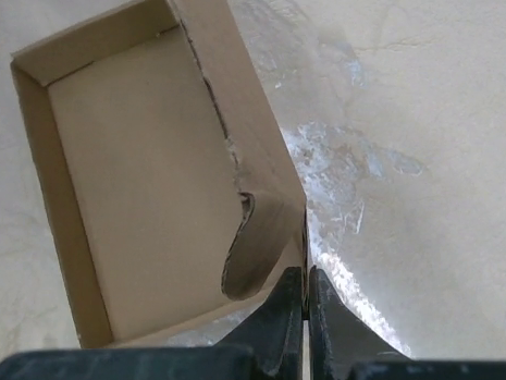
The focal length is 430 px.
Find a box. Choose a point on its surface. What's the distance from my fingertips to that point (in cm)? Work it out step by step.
Where the fingertips would meet: at (306, 276), depth ≈ 14.9 cm
Box: at (172, 187), depth ≈ 28.1 cm
Ahead = object depth - fingertip depth = 28.1 - 14.9 = 13.2 cm
Right of the fingertips ≈ -8.9 cm
Down from the fingertips ≈ -4.2 cm
Distance = √(ahead² + right² + down²) = √(13.2² + (-8.9)² + (-4.2)²) = 16.5 cm
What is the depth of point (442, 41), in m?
0.318
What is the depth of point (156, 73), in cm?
29.8
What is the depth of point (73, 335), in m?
0.274
